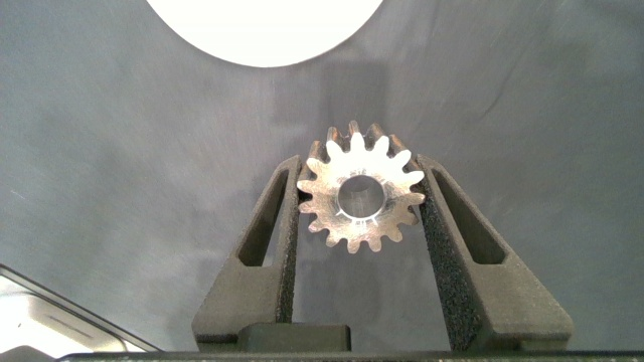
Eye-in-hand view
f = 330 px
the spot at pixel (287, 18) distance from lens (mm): 155
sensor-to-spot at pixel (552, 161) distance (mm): 174
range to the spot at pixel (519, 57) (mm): 160
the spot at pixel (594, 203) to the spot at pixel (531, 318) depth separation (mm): 116
